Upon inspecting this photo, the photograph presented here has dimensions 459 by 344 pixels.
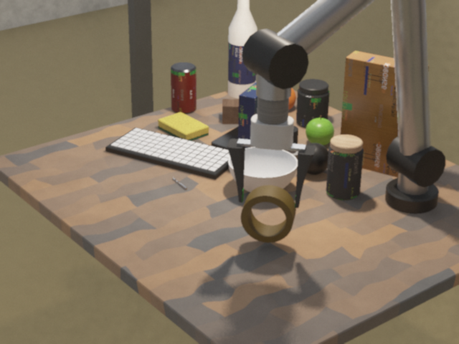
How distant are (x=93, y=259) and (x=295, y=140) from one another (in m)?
1.24

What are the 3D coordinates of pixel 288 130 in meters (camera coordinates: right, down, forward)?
(0.110, -0.078, 1.801)

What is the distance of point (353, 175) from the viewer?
6.811 feet

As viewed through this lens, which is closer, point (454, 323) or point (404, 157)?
point (404, 157)

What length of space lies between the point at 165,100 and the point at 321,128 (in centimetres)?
233.4

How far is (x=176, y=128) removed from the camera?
7.785ft

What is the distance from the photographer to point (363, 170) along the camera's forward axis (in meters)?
2.24

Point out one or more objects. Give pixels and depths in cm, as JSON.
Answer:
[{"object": "bowl", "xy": [267, 168], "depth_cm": 219.6}]

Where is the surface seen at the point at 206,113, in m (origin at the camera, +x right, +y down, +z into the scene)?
(-0.059, -0.153, 2.519)

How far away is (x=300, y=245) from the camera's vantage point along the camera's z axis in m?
1.94

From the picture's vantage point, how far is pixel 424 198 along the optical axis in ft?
6.71

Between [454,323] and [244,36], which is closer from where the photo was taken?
[244,36]

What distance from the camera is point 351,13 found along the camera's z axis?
1.77 m

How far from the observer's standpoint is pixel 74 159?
227.0 cm

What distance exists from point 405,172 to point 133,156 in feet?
2.11

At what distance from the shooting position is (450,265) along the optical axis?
1.88m

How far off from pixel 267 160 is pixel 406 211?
0.34m
